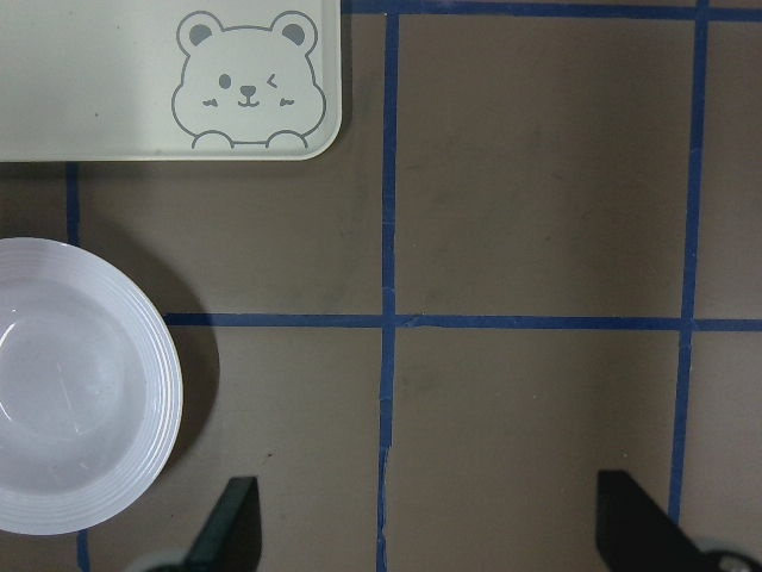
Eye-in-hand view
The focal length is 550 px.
jaw tip to the white round plate located at (91,380) distance (centimetres)	36
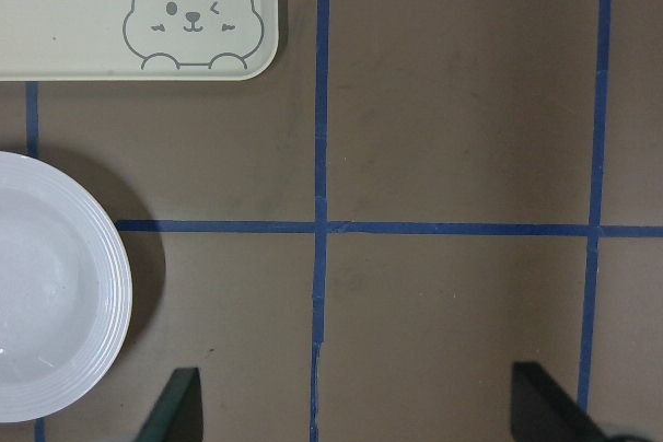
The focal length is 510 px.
jaw tip to the white round plate located at (46,274) distance (centimetres)	36
